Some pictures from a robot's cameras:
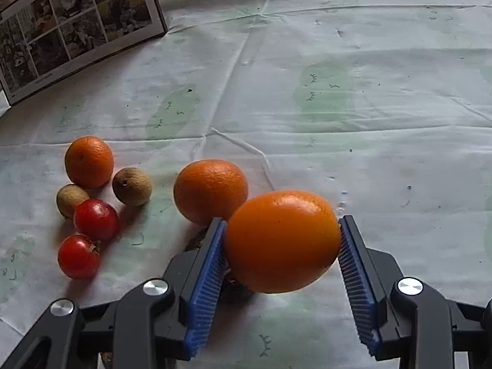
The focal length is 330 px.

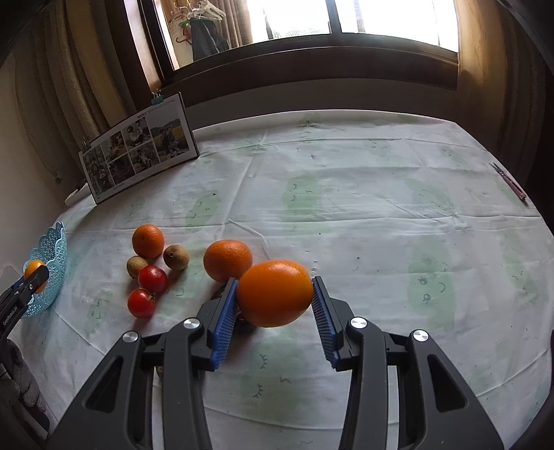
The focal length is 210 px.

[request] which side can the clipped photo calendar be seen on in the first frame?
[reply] left
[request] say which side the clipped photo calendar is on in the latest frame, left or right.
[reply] left
